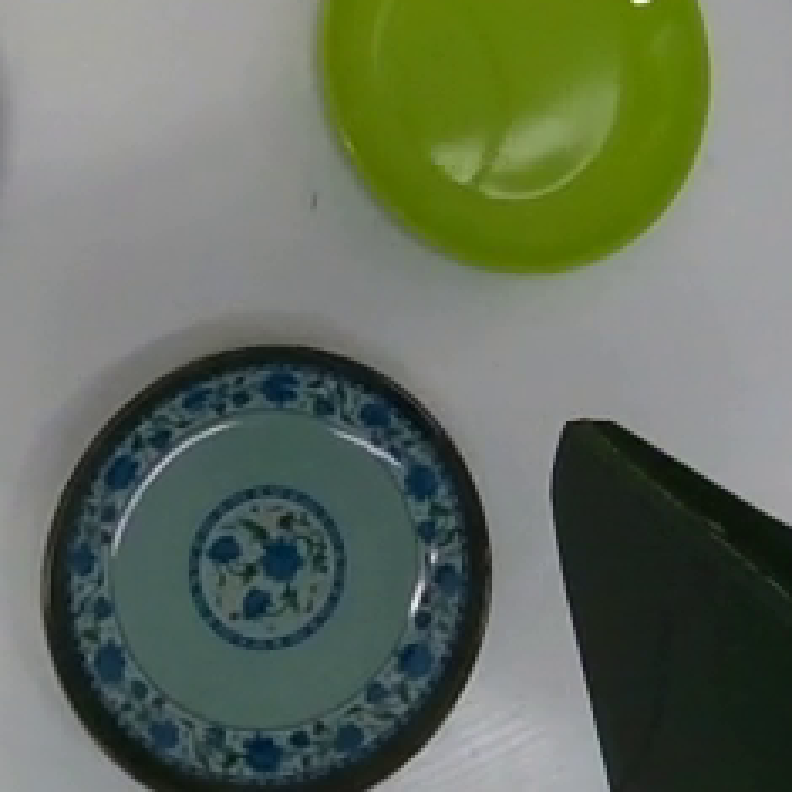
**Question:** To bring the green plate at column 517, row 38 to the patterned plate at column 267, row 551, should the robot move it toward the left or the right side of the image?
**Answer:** left

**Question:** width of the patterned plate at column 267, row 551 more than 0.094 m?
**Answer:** yes

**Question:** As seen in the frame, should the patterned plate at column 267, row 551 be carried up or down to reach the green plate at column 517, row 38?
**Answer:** up

